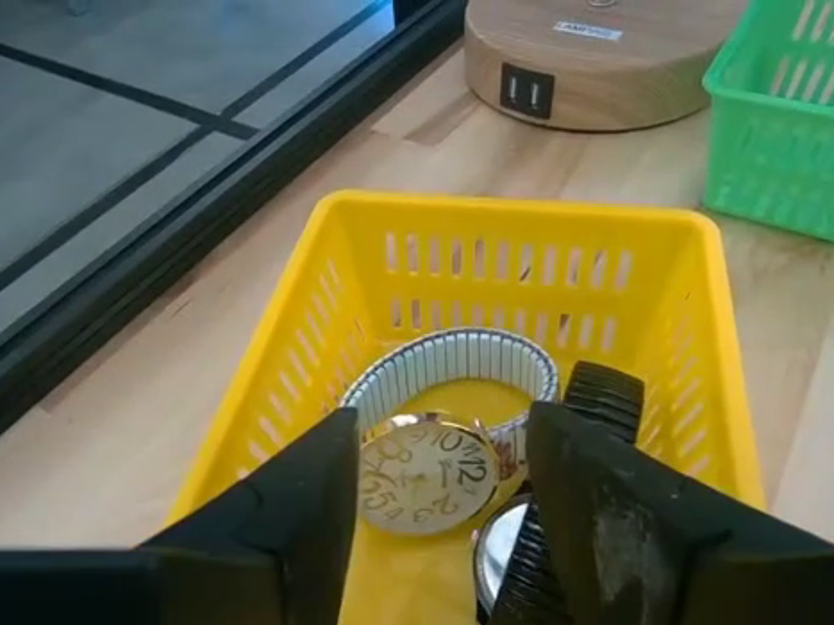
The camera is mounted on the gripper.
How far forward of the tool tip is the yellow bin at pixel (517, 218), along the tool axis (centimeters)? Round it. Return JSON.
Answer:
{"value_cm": 7}
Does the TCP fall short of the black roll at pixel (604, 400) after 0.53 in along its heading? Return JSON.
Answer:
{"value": true}
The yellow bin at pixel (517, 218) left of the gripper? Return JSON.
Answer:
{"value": false}
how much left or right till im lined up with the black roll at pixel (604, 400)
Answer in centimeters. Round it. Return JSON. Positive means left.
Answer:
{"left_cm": -4}
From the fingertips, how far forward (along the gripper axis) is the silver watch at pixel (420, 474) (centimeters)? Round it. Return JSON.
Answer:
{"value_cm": 3}
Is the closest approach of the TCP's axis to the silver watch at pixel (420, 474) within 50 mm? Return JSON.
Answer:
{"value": true}
